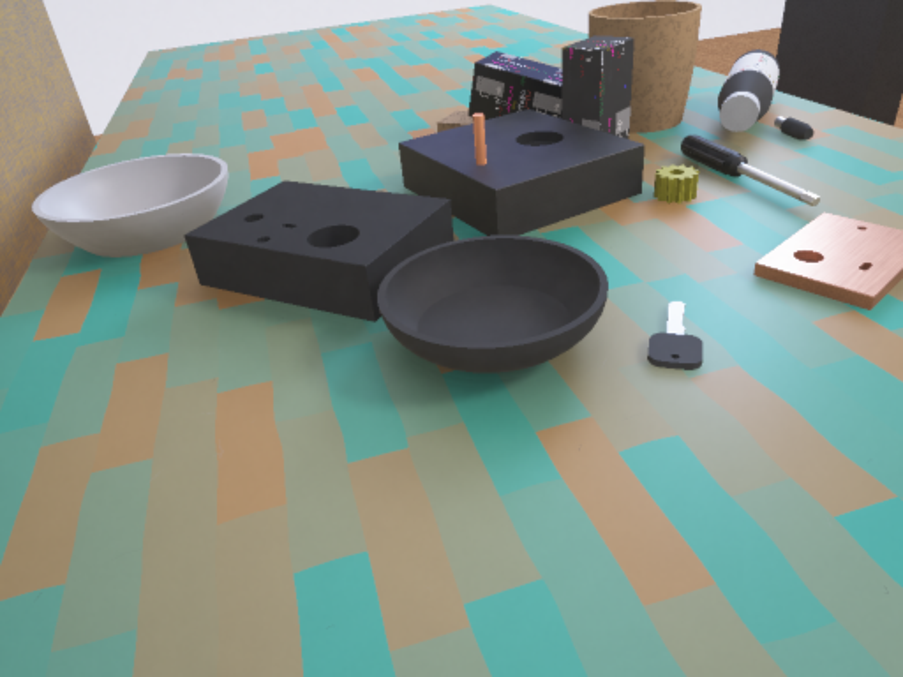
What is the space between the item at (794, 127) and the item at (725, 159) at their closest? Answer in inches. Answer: 3
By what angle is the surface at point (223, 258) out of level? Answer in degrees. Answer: 90
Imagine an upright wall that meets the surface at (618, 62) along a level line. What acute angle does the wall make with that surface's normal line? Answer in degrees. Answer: 90
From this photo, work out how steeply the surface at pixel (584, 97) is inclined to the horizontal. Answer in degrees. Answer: 90
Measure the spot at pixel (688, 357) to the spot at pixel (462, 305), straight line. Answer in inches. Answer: 5
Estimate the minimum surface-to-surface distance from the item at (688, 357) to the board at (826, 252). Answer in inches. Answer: 2
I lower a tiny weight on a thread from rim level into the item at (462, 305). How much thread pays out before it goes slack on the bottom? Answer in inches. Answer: 1
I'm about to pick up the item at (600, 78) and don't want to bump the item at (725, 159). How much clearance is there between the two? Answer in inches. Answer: 2
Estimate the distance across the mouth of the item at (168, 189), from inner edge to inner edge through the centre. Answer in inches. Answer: 5
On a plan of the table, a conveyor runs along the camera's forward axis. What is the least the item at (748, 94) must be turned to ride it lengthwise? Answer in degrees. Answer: 28
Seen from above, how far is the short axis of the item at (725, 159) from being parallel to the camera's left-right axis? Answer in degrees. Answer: 14
